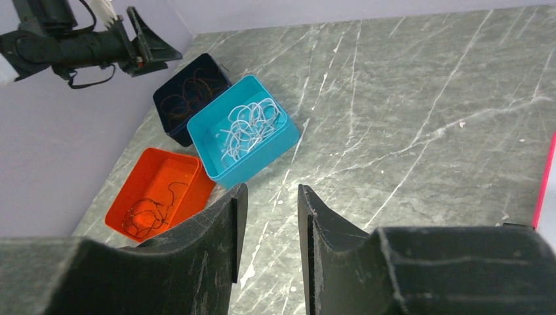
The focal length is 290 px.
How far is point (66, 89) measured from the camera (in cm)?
65.1

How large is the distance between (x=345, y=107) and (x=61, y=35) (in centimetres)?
49.3

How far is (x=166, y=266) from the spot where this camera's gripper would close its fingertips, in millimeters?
100

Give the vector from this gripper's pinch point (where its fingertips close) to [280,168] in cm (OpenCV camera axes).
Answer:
(0.0, 0.4, 38.4)

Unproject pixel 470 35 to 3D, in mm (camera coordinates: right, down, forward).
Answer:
(336, -217, 504)

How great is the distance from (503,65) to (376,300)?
22.21 inches

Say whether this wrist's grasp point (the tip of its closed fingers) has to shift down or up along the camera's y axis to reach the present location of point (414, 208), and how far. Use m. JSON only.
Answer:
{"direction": "down", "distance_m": 0.056}

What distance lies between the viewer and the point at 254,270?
45.9cm

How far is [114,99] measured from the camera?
74.4 cm

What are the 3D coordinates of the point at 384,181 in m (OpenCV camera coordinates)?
(0.158, 0.039, 0.443)

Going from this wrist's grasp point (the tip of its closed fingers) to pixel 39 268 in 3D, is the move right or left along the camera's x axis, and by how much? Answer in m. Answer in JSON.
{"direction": "left", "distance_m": 0.022}

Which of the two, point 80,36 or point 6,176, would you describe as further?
point 6,176

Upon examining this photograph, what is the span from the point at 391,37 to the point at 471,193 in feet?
1.144

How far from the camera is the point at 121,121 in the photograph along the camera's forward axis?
767mm

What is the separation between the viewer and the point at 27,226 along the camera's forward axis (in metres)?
0.626

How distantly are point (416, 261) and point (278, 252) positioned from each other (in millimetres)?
450

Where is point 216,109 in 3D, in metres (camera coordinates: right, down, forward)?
(-0.148, -0.102, 0.629)

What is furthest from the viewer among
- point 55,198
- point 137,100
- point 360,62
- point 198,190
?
point 137,100

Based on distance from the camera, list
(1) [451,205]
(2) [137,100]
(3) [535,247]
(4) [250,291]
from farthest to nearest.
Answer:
(2) [137,100]
(4) [250,291]
(1) [451,205]
(3) [535,247]

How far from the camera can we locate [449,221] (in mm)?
381

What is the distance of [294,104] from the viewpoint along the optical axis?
0.595 metres

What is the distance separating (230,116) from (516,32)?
554 mm

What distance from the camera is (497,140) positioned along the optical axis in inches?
15.93

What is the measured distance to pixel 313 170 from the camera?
50.2cm

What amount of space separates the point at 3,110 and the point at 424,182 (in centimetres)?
79.6

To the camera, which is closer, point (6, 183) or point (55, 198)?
point (6, 183)
